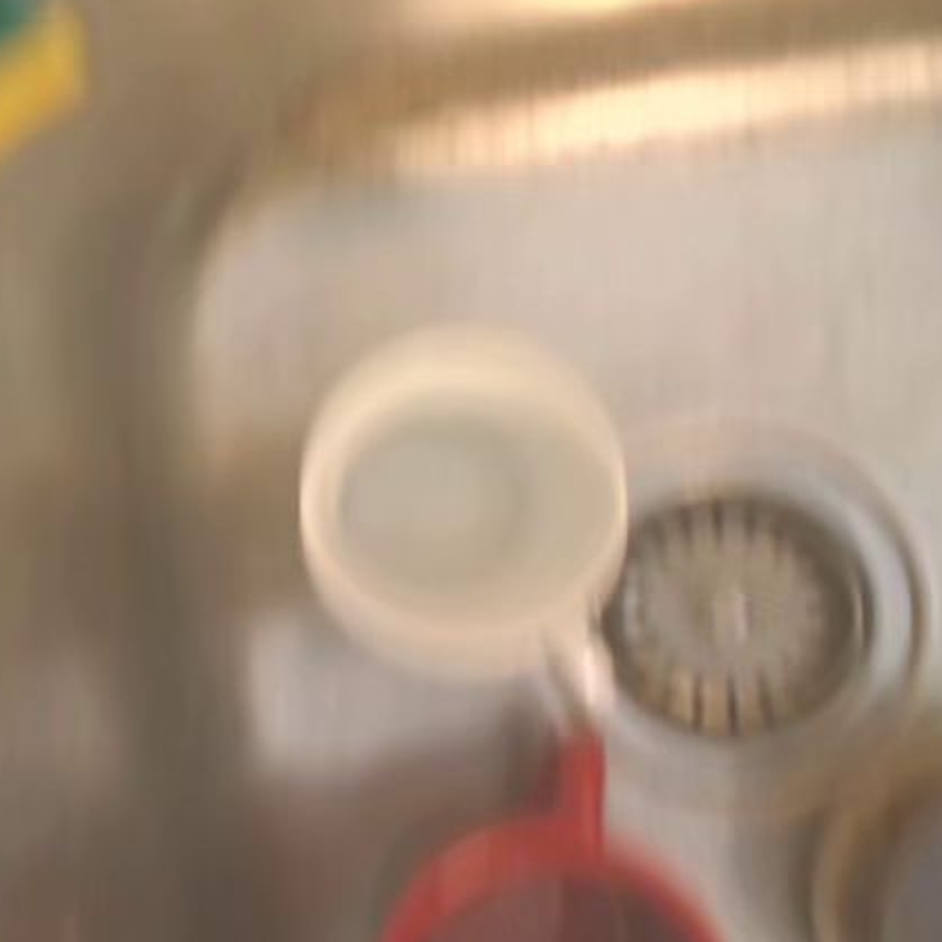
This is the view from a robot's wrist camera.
[request] Looking at the picture, what's the actual width of the drain seen at column 733, row 626? Give it in centimetres.
[reply] About 7.9 cm
[request] Work out how far the drain seen at column 733, row 626 is from the camera's viewpoint. Give it in centimetres.
[reply] About 41.9 cm
